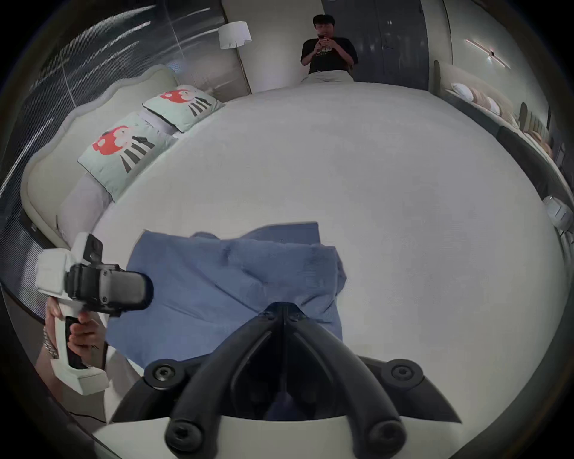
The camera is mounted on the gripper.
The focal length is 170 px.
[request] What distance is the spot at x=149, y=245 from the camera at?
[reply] 23.0cm
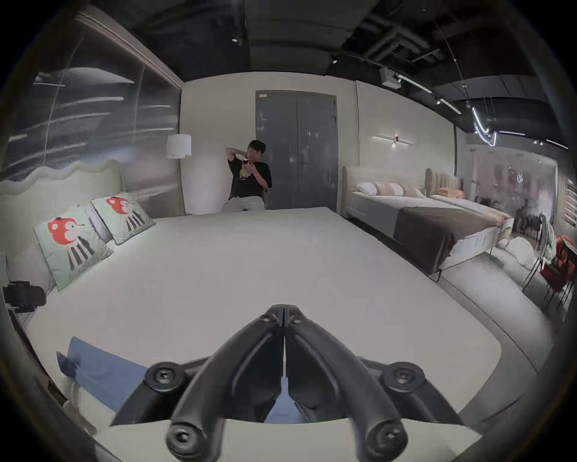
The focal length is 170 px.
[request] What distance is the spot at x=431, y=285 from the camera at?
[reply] 40.9cm
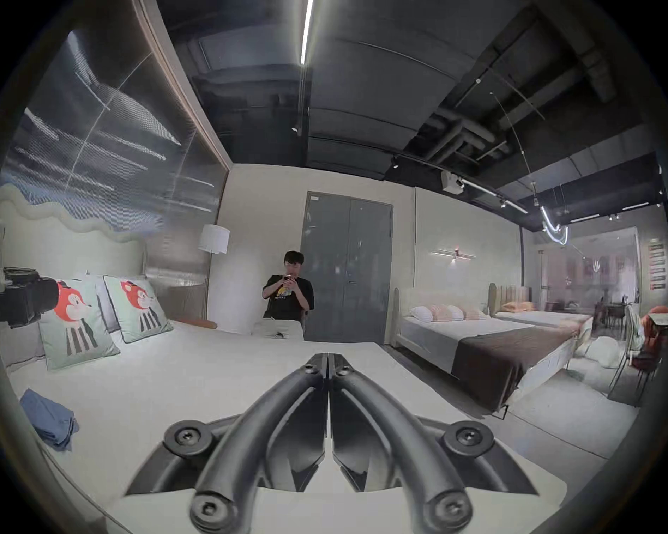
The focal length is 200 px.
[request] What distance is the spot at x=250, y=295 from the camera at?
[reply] 278.5cm
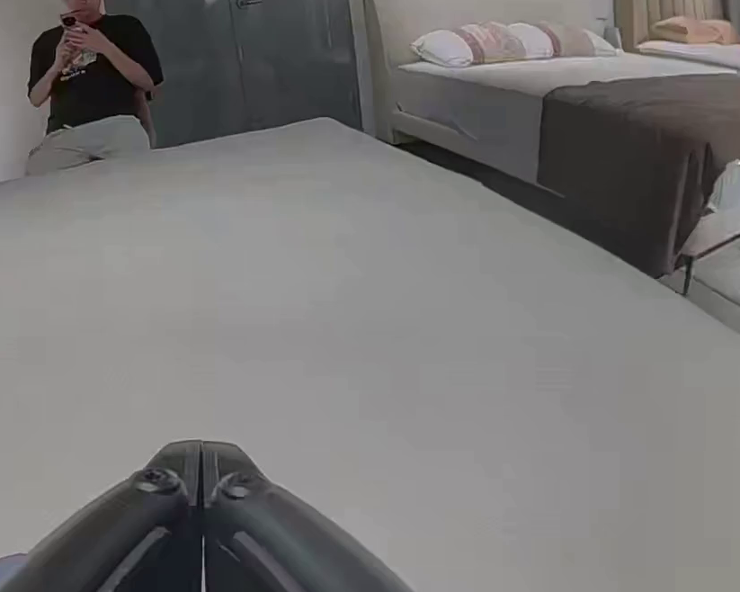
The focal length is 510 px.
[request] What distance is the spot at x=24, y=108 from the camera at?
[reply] 226.2cm
